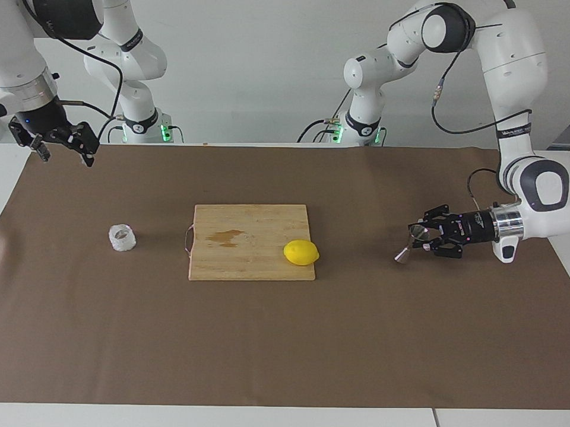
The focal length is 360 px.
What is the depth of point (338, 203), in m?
1.112
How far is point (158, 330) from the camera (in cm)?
87.8
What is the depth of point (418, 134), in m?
2.047
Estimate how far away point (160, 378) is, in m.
0.814
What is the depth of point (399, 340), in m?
0.866
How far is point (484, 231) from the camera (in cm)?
82.3
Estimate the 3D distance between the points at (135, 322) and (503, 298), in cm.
93.6
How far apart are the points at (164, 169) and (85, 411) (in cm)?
70.5
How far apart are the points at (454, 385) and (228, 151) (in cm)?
90.1
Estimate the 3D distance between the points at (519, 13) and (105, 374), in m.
1.154
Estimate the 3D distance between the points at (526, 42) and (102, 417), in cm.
116.0
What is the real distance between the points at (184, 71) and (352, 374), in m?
1.456
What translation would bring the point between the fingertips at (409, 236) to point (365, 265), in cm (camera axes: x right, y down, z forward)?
-8.4, 8.2, 7.7
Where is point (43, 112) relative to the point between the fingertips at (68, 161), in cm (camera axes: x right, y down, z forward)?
3.1, -5.7, -14.7
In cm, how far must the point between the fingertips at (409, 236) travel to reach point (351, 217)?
19.8
